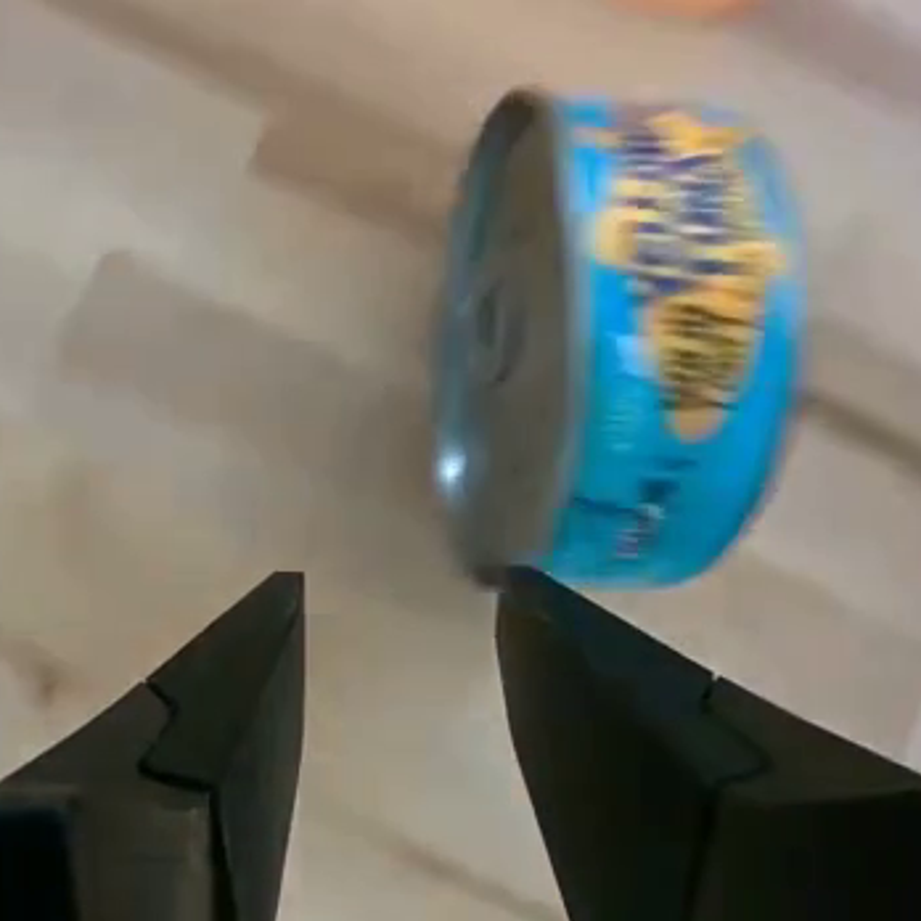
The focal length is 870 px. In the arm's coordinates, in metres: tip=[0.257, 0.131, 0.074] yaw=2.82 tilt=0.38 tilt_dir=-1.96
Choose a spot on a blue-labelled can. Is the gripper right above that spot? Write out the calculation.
Blue-labelled can: at (625, 279)
Where the gripper would land: (372, 557)
Offset right in the picture ≈ 0.029 m
Offset up in the picture ≈ 0.045 m
Picture right, in the arm's axes = (cos(yaw), sin(yaw)) = (cos(2.82), sin(2.82)) = (-0.949, 0.316)
Picture up, in the arm's axes = (-sin(yaw), cos(yaw)) = (-0.316, -0.949)
Move = offset right · picture right + offset up · picture up = 0.029 · (-0.949, 0.316) + 0.045 · (-0.316, -0.949) = (-0.042, -0.034) m
Goal = tip + move = (0.257, 0.131) + (-0.042, -0.034) = (0.215, 0.097) m
Length of the move = √((-0.042)² + (-0.034)²) = 0.054 m
Lined up (within 0.02 m)? 0.054 ≥ 0.02, so no
